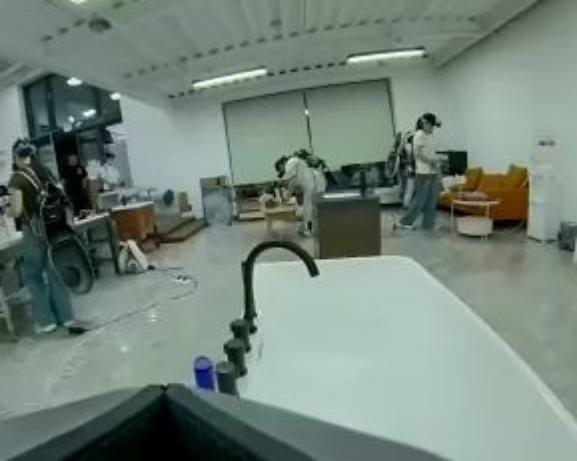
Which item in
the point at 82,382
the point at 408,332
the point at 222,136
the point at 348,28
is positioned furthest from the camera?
the point at 222,136

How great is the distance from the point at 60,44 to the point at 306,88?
13.380 ft

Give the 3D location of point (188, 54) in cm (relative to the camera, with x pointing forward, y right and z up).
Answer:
(411.5, -133.4, 272.2)

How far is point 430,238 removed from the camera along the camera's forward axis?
4192 millimetres

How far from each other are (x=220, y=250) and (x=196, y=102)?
9.472ft

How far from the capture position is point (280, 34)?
13.617 ft

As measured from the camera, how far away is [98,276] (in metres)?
3.161

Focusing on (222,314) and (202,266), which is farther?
(202,266)

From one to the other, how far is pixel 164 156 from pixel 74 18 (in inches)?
125.57

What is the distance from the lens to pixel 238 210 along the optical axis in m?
5.716

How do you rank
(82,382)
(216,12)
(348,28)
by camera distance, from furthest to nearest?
(348,28) > (216,12) > (82,382)

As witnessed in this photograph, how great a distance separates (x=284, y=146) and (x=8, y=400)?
535.3cm

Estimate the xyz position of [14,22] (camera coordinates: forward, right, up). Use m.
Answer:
(1.801, -2.421, 2.173)

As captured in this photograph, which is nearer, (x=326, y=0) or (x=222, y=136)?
(x=326, y=0)

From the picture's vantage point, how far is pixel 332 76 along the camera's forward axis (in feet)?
17.679

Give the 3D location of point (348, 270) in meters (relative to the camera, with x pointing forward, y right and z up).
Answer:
(1.412, 0.270, -0.175)

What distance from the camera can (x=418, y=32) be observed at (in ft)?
13.915

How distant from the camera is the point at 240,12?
10.659 feet

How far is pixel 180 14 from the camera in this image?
9.584ft

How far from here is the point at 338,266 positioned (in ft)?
4.844

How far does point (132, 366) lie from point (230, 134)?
15.377ft

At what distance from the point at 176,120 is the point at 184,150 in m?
0.589

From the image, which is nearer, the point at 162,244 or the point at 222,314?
the point at 222,314
